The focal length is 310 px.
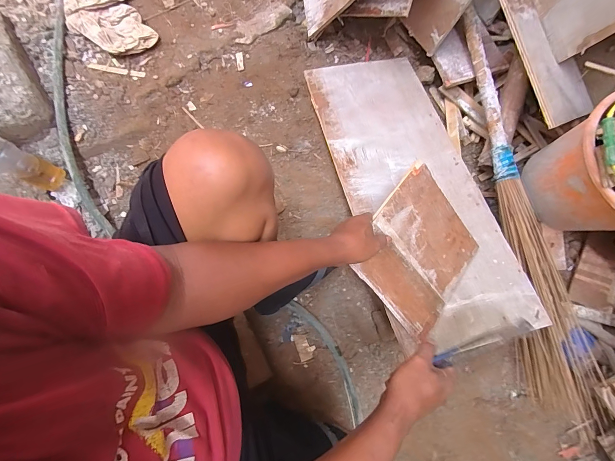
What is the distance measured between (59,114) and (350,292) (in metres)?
0.92

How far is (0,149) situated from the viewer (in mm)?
723

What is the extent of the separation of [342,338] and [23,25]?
1.33 metres

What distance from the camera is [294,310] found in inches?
31.21

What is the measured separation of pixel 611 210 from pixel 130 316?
0.78m

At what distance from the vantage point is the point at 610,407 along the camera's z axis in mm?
606

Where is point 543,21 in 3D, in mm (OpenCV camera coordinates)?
(558, -494, 729)

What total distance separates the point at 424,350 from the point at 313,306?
0.38 metres

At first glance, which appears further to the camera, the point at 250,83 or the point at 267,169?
the point at 250,83

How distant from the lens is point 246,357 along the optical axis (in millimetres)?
759

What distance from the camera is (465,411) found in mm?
709

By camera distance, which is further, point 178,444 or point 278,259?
point 278,259

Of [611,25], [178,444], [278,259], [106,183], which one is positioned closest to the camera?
[178,444]

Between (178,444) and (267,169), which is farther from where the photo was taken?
(267,169)

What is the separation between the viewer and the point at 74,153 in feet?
2.85

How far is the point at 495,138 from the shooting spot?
0.77m

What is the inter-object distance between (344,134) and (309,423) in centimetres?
71.7

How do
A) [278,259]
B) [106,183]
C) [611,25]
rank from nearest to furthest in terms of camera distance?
[278,259] < [611,25] < [106,183]

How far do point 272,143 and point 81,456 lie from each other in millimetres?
790

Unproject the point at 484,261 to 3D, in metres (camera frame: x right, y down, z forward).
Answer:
(0.385, 0.068, 0.670)

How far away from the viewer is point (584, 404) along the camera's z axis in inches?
26.92

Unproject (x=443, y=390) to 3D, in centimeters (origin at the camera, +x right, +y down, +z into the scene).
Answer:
(18.0, 21.1, 40.5)

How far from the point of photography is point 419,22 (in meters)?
0.87
